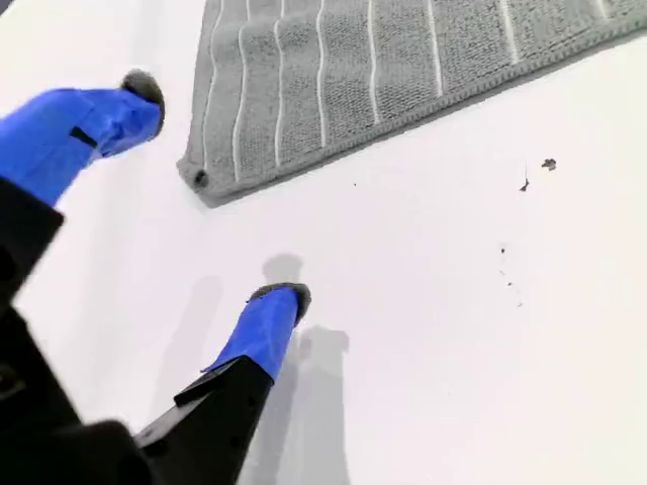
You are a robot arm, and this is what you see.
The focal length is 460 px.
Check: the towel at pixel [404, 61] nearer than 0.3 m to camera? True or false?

true

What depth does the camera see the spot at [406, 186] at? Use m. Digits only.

0.152

